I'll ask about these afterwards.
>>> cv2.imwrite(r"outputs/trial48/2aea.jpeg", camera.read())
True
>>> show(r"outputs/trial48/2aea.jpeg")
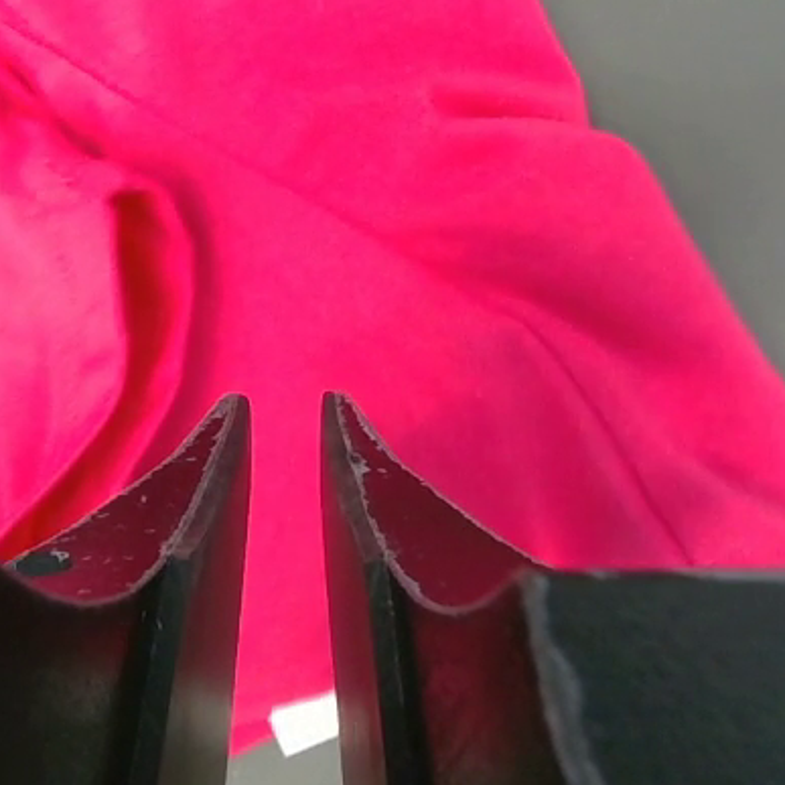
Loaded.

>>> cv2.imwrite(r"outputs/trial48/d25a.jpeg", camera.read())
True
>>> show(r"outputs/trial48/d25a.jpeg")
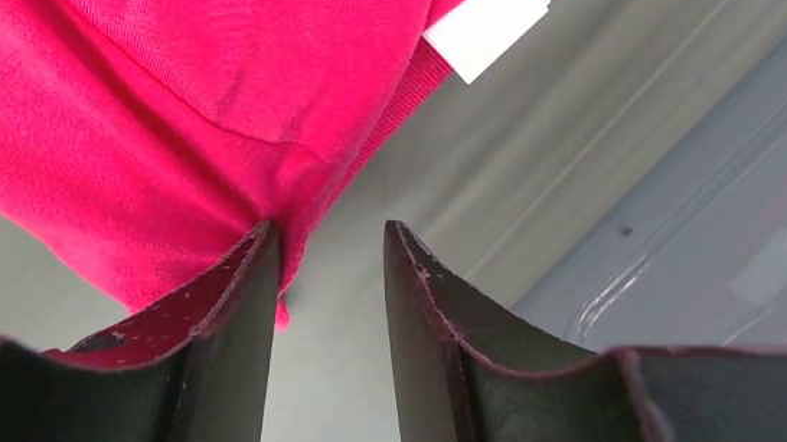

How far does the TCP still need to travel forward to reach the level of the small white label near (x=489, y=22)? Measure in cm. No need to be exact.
Approx. 3 centimeters.
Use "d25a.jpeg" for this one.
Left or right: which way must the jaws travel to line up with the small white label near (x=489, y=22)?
Right.
